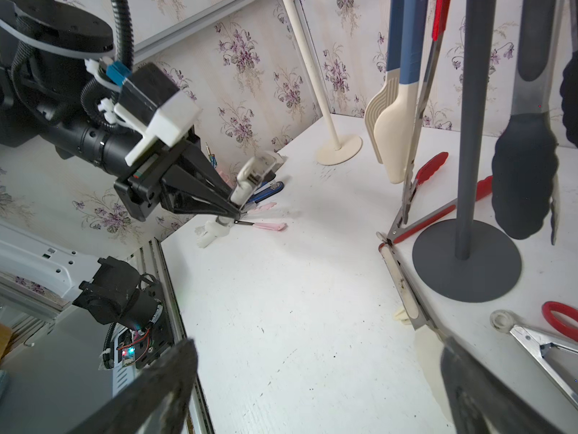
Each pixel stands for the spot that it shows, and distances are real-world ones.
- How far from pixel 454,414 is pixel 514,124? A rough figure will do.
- Roughly 16 cm.
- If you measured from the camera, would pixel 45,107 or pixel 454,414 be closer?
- Pixel 454,414 is nearer.
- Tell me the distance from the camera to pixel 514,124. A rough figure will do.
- Its depth is about 14 cm.
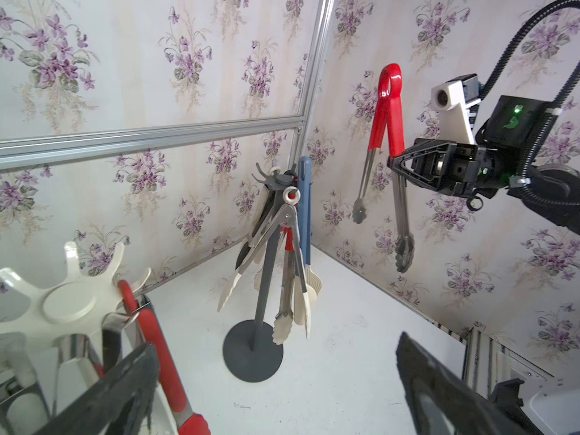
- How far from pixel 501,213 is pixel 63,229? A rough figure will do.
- Roughly 101 cm.
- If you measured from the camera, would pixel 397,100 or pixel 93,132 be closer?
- Pixel 397,100 is nearer.
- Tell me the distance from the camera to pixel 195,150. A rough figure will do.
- Its depth is about 62 cm.
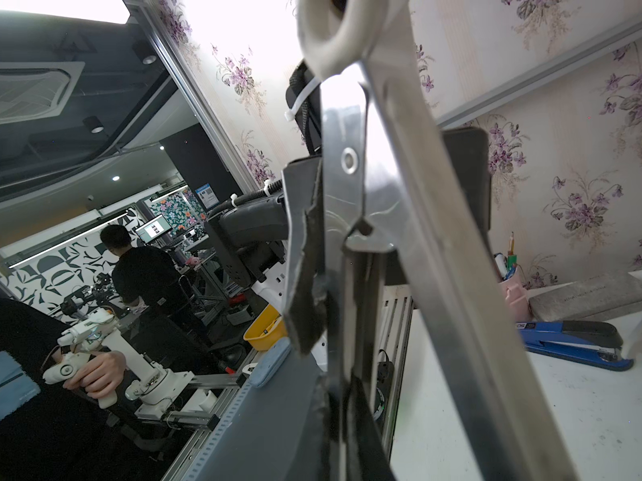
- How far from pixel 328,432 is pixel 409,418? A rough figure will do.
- Roughly 51 cm.
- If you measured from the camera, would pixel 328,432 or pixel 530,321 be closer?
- Pixel 328,432 is nearer.
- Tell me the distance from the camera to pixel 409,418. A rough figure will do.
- Its depth is about 48 cm.
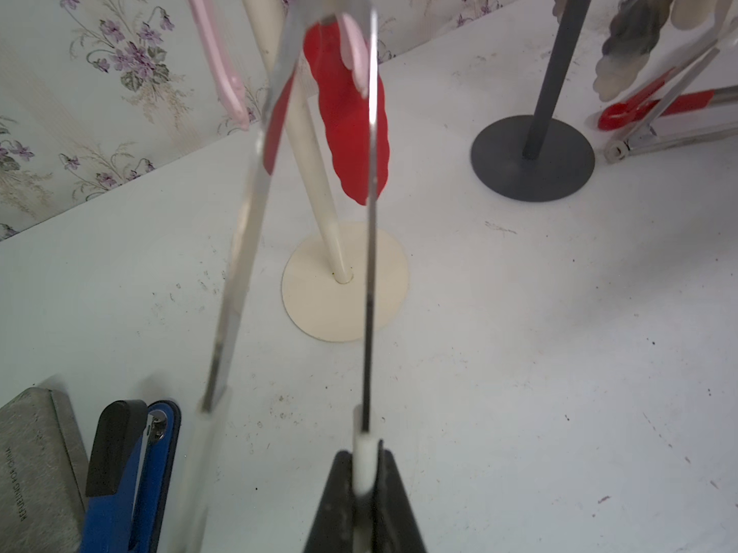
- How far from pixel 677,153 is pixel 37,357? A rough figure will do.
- Roughly 76 cm.
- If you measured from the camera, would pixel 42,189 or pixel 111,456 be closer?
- Pixel 111,456 is nearer.
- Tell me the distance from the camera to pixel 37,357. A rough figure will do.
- Its depth is about 38 cm.
